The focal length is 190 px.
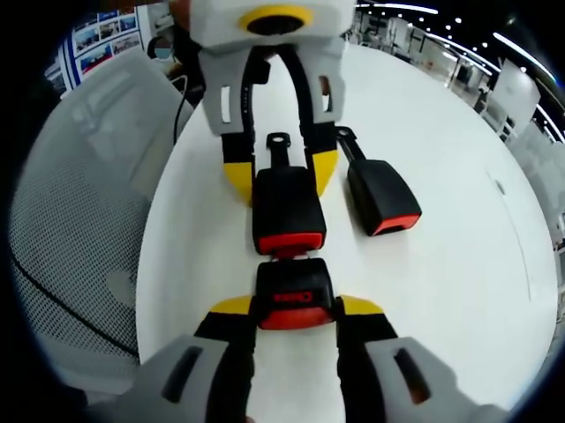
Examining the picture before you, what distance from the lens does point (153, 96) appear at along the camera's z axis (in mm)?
192

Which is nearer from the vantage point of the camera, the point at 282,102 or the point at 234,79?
the point at 234,79

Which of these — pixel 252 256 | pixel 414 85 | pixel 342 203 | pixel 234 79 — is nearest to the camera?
pixel 234 79

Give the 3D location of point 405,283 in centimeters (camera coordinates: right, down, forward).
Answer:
(9.8, 5.6, 12.7)

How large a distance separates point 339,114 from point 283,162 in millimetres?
81

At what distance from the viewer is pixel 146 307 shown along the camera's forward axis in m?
0.114

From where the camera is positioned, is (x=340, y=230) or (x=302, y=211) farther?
(x=340, y=230)

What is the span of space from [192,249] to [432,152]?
34.0cm

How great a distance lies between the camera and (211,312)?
0.260 feet

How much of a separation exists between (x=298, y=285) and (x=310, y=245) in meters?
0.029

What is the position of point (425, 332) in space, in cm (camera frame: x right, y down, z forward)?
(11.7, 9.9, 10.2)

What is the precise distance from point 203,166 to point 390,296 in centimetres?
22.5

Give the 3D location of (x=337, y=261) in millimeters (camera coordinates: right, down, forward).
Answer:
(38, 35, 139)

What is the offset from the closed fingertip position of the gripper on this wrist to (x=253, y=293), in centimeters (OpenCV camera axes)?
(-2.9, -0.5, 0.1)

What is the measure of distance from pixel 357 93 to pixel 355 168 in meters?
0.267

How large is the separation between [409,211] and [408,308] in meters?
0.080

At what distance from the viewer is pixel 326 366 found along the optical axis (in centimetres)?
9.9

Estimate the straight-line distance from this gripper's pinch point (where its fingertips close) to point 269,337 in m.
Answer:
0.033

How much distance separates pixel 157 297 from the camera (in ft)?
0.394

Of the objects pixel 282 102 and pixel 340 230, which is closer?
pixel 340 230

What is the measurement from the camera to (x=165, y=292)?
0.124 m

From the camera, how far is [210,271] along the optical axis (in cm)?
13.5

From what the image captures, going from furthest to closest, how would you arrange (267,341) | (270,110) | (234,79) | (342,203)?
1. (270,110)
2. (342,203)
3. (267,341)
4. (234,79)

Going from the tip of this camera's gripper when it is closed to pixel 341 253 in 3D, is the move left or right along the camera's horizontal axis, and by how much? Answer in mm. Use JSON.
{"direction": "right", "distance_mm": 38}

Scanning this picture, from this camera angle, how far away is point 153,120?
0.204m

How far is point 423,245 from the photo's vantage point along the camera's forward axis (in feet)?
0.469

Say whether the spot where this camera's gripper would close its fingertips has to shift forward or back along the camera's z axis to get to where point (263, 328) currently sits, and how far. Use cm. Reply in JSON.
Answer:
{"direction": "back", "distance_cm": 2.4}
